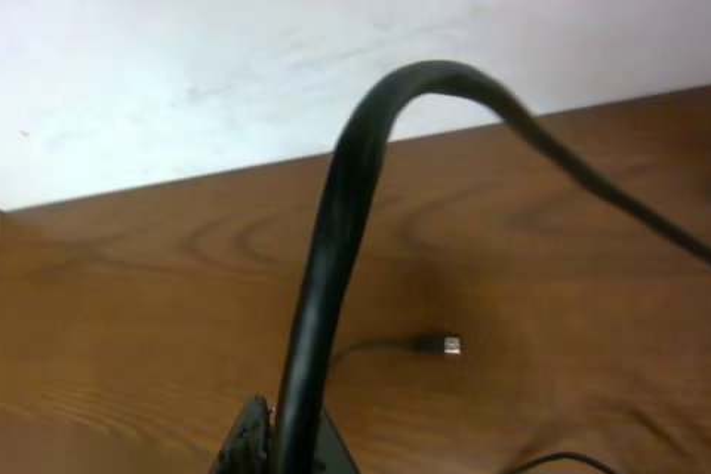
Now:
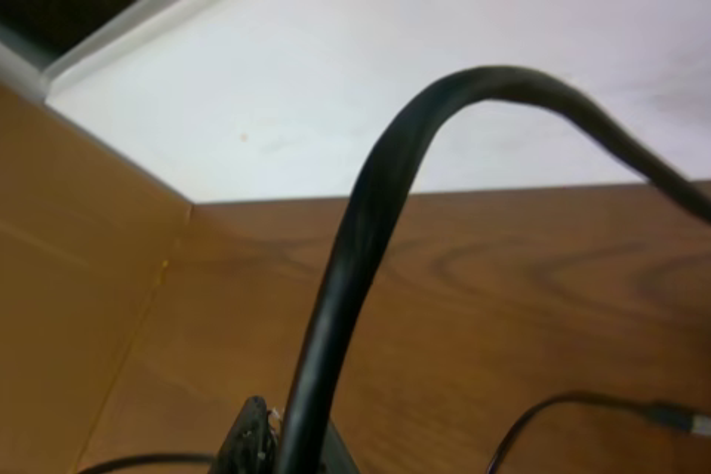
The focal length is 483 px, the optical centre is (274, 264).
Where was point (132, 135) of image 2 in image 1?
out of view
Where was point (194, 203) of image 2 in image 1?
[3, 211]
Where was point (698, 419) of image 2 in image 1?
[448, 341]
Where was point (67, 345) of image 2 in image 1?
out of view
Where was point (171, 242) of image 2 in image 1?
out of view
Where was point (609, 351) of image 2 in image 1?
[382, 297]
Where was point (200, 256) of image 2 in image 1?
[15, 269]
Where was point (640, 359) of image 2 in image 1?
[405, 298]
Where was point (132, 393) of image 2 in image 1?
out of view
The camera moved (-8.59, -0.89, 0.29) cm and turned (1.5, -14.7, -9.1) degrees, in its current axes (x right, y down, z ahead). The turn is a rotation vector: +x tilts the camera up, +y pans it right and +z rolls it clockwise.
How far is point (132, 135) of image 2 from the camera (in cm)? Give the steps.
Same point in image 1: out of view, so can't triangulate
Depth ≈ 83.3 cm
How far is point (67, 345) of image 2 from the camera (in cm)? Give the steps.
Same point in image 1: out of view, so can't triangulate
Depth ≈ 89.9 cm
